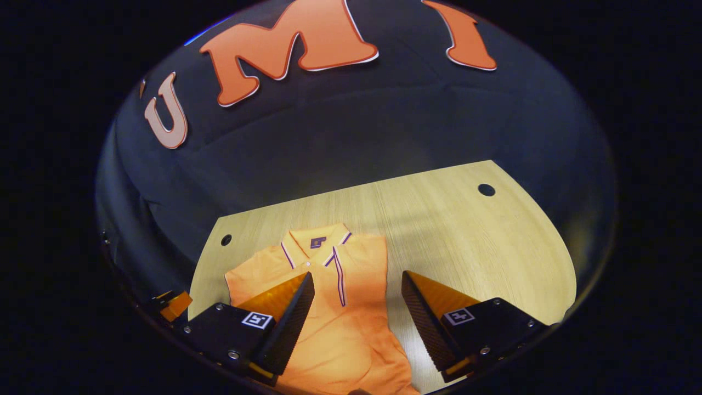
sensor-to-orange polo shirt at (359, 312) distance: 23.7 centimetres
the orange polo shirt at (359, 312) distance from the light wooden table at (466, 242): 24.9 centimetres
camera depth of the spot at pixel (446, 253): 28.4 centimetres
